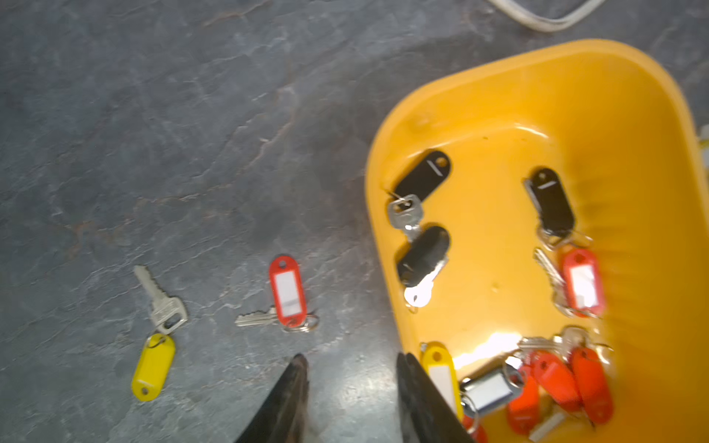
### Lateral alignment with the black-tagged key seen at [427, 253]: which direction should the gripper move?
Right.

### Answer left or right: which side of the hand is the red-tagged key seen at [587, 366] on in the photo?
Right.

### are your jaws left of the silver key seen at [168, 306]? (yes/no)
No.

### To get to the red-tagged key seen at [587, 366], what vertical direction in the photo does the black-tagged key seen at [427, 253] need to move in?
Down.

